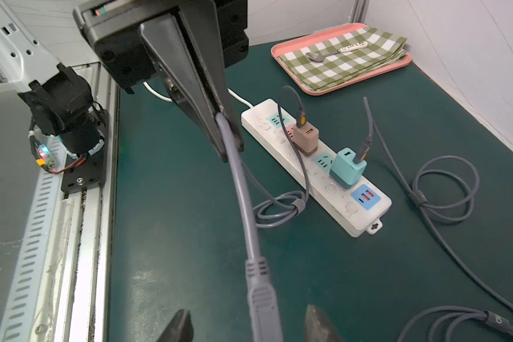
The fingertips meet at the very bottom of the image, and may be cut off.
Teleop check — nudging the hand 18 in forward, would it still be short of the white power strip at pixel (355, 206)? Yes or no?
no
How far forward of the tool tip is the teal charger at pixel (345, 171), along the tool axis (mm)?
around 291 mm
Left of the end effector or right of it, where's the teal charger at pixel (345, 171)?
right
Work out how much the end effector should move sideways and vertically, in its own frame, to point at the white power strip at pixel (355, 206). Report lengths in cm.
right: 16.7 cm, then down: 12.2 cm
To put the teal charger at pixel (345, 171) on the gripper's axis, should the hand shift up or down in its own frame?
down
